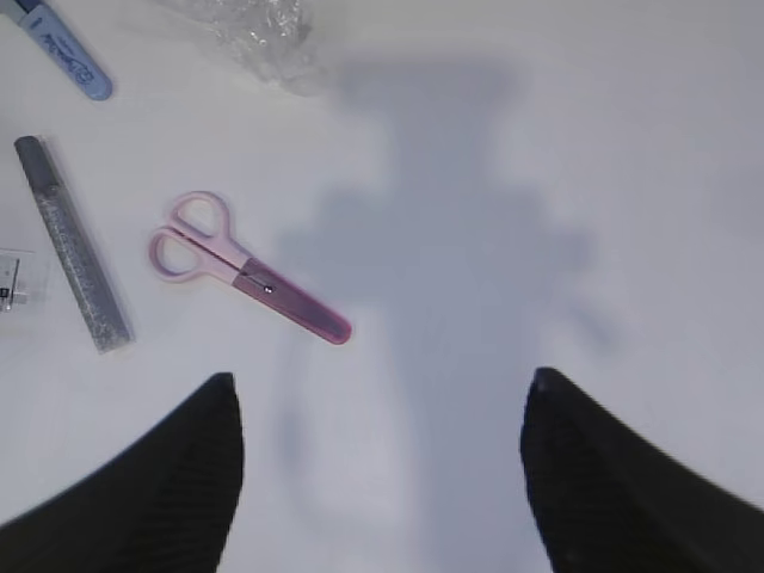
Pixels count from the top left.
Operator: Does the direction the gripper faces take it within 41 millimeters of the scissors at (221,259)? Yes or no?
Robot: no
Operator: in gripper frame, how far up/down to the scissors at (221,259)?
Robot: down by 57 millimeters
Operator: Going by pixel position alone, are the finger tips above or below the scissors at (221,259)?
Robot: below
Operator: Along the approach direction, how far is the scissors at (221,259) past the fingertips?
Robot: 196 millimeters
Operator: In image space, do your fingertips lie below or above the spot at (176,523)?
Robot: above
